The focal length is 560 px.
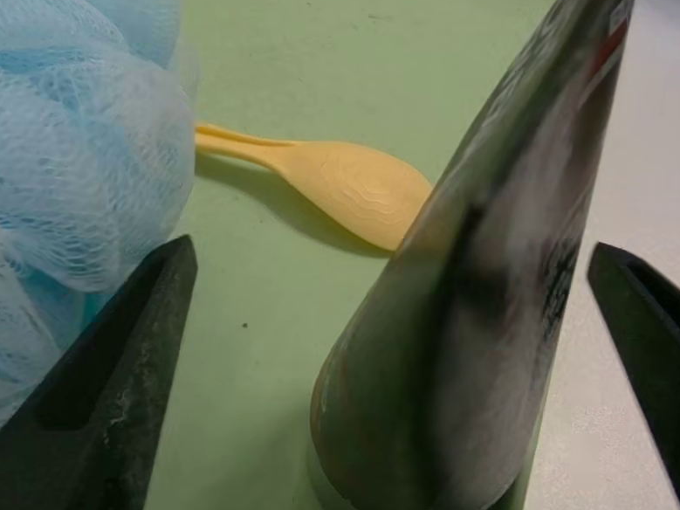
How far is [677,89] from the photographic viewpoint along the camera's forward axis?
27.4cm

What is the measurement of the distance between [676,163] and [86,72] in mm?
237

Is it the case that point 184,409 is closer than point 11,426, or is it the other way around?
point 11,426

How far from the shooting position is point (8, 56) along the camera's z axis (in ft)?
0.302

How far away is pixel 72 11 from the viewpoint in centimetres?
9.7

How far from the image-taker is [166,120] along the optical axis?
0.106 metres

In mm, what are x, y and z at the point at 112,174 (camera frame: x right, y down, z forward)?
(-39, -14, 96)

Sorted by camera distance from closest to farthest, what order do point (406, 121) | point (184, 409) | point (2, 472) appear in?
point (2, 472), point (184, 409), point (406, 121)

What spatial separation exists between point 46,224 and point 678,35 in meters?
0.338

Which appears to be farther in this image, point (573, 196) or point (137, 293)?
point (137, 293)

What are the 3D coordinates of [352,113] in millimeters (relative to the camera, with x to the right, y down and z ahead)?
(5, -59, 239)

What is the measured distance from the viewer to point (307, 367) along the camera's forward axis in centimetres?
16.6

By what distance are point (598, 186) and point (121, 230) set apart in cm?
19.2

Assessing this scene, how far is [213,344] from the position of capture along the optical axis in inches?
6.55

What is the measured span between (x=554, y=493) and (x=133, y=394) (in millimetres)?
120

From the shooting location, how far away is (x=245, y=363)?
164 mm

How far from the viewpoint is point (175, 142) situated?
0.360 feet

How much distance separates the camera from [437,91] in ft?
0.835

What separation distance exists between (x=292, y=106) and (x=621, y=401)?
165 mm

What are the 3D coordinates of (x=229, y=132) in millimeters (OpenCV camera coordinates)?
(-40, -44, 204)

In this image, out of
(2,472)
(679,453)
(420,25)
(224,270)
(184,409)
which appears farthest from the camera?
(420,25)

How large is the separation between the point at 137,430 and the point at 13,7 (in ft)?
0.232

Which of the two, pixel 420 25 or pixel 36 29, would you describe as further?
pixel 420 25
